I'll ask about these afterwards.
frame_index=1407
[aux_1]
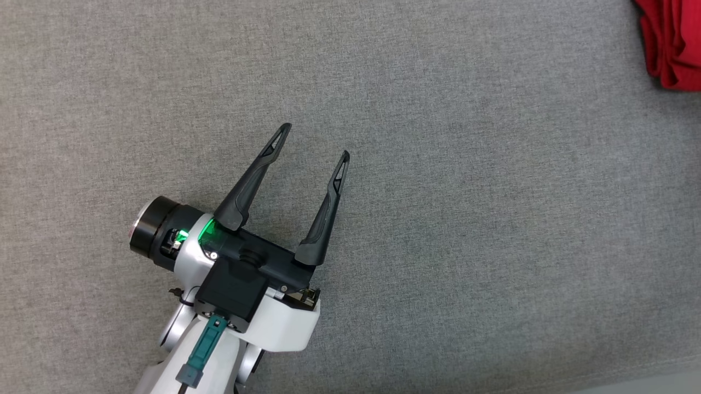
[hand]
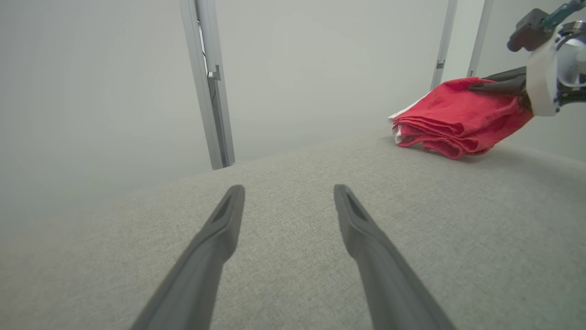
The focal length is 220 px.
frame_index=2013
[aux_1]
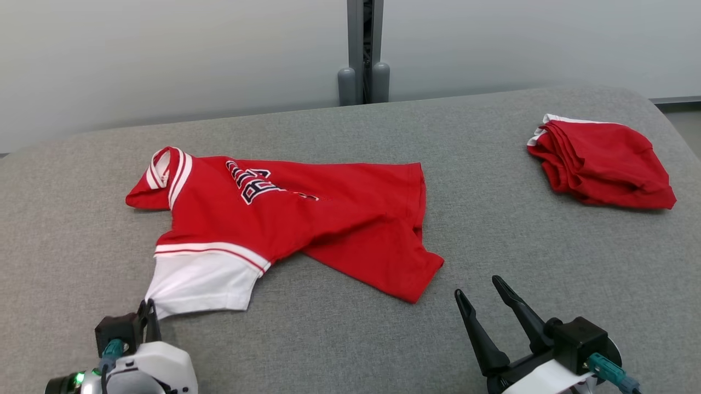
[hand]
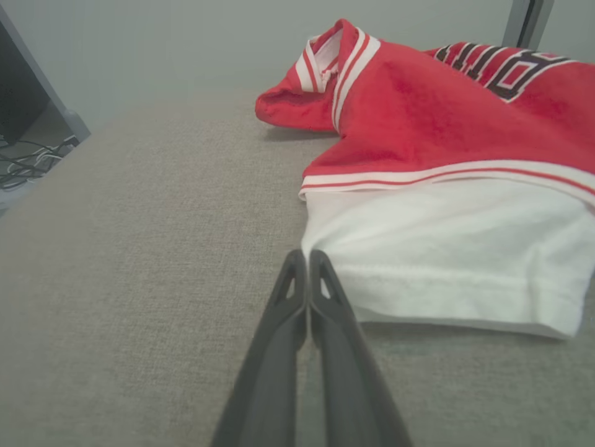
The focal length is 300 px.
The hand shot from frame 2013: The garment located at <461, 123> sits 16 centimeters from the camera.
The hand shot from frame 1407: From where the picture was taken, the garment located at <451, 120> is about 32 centimeters away.
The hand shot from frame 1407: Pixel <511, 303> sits 13 centimeters from the camera.
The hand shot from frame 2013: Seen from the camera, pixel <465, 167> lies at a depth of 14 centimeters.
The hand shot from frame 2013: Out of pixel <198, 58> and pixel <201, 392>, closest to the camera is pixel <201, 392>.
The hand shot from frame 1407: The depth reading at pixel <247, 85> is 59 centimeters.
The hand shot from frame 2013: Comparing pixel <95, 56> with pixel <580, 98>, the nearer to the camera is pixel <580, 98>.
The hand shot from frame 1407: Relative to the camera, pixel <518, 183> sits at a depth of 25 centimeters.
